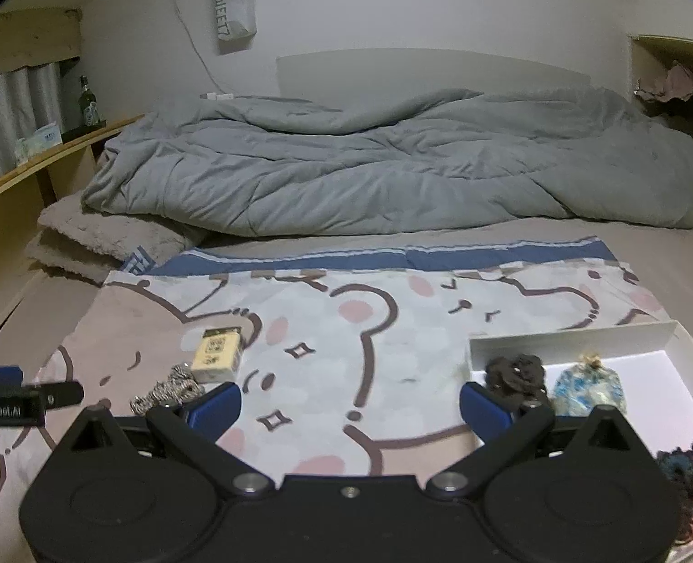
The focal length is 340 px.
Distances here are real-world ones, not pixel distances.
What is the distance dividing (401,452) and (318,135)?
0.777 metres

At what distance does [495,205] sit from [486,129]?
310 millimetres

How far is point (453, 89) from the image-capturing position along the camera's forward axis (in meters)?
0.886

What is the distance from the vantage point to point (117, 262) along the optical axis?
0.592m

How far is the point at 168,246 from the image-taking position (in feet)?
2.115

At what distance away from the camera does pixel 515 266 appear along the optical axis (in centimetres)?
48.2

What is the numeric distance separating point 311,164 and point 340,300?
1.227 ft

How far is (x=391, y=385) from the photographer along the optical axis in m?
0.341

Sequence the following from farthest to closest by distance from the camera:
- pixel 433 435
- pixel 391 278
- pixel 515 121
pixel 515 121, pixel 391 278, pixel 433 435

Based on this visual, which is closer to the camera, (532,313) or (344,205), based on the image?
(532,313)

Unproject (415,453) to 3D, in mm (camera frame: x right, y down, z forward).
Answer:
(62, 154, 272)

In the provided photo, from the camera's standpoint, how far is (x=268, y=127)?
83.9cm

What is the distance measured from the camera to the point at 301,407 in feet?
1.069

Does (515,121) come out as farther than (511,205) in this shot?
Yes

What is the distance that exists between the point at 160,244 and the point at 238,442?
1.637ft

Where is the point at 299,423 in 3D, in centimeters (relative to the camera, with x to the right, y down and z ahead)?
(-4.6, 13.8, 30.9)

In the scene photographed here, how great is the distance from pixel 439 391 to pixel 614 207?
0.674m

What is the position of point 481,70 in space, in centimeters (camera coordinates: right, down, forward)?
(45.0, -72.5, 92.3)

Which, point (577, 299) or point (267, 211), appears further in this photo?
point (267, 211)

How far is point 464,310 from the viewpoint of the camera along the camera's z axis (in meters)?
0.427

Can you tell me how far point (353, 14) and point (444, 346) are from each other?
1.077 meters

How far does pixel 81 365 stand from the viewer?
385mm

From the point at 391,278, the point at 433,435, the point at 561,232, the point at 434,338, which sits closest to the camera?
the point at 433,435
